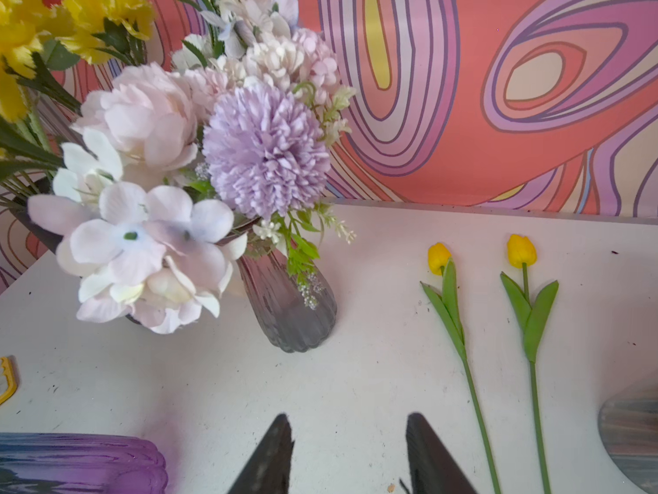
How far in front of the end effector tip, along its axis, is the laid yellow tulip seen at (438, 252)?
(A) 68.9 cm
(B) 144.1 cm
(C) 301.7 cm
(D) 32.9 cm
D
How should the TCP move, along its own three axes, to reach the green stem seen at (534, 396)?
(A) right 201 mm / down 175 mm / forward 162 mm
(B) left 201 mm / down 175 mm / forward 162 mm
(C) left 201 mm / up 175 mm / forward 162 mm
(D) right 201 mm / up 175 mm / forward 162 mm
A
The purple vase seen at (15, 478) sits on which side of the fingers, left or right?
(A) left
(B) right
A
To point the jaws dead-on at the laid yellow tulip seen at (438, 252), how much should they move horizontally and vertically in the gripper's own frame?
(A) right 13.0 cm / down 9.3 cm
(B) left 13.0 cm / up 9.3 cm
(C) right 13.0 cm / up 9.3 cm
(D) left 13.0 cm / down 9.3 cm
A
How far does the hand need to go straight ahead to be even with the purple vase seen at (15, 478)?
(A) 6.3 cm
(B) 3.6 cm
A
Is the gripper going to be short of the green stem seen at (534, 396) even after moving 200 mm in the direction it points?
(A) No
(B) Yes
A
